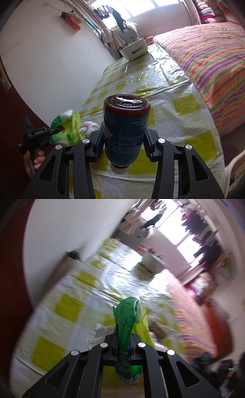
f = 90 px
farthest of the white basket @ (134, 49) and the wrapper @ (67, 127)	The white basket
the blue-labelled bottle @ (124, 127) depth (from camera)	3 in
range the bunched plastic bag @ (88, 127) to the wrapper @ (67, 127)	4 in
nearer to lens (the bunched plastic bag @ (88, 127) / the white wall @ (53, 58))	The bunched plastic bag
